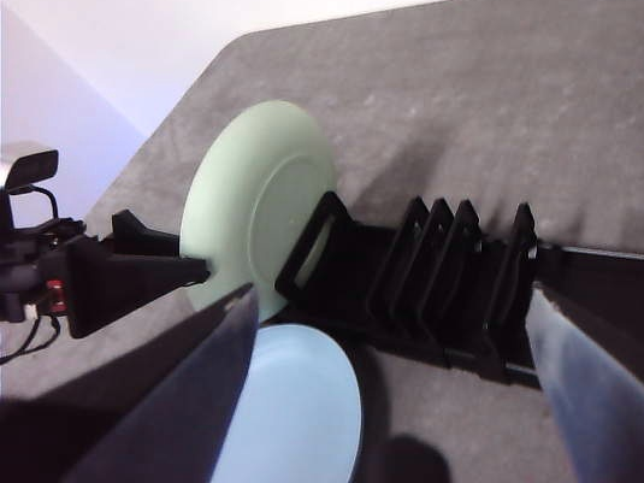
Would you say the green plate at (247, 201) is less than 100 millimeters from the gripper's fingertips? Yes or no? No.
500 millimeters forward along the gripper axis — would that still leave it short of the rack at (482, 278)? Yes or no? No.
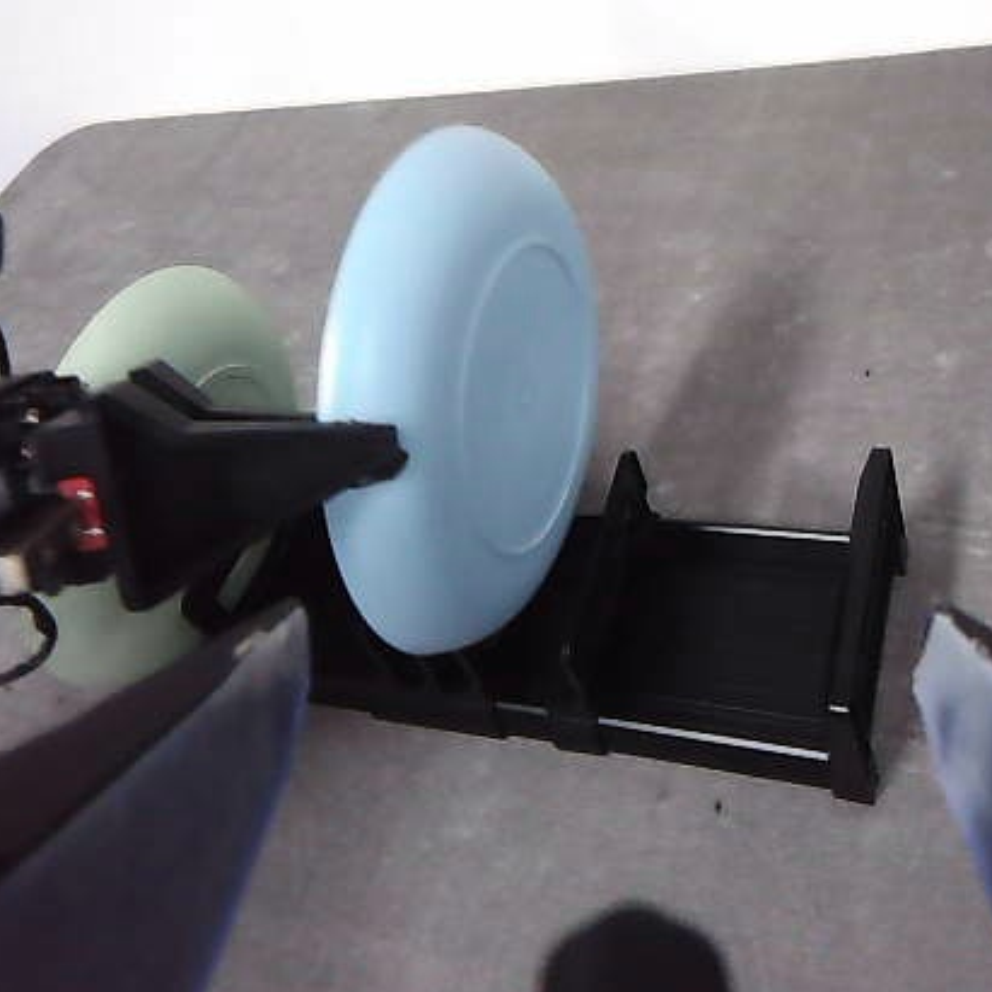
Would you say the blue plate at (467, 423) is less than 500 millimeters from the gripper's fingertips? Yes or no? Yes.
